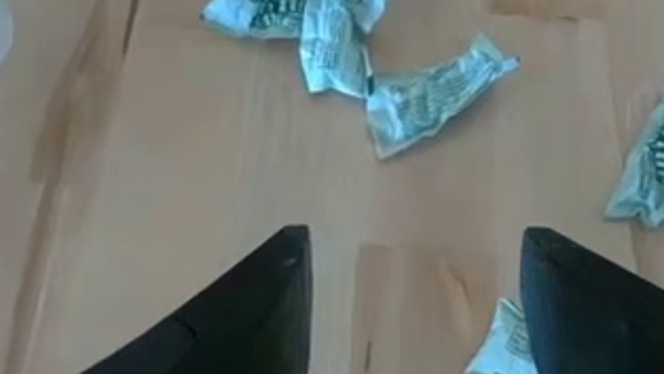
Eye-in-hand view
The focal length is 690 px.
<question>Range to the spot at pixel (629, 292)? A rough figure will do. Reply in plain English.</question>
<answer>The camera is 0.08 meters from the spot at pixel (629, 292).</answer>
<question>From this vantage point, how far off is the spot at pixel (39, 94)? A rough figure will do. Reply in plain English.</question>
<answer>About 0.24 meters.</answer>
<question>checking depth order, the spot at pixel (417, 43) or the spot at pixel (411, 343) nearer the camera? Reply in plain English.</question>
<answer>I'd say the spot at pixel (411, 343).</answer>
